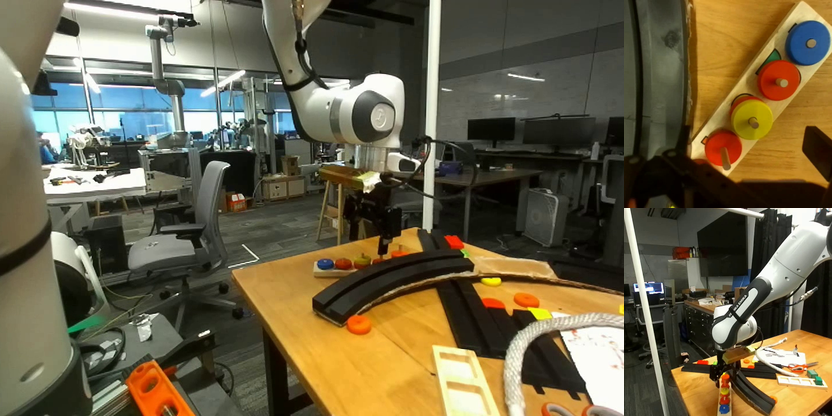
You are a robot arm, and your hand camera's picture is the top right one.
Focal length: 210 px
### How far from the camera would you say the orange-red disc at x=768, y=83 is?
roughly 18 cm

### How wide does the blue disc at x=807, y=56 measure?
roughly 4 cm

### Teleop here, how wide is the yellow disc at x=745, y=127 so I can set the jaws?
roughly 4 cm

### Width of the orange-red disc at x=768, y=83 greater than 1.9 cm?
yes

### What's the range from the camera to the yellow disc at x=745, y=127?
roughly 18 cm

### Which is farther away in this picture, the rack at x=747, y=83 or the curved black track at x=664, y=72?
the rack

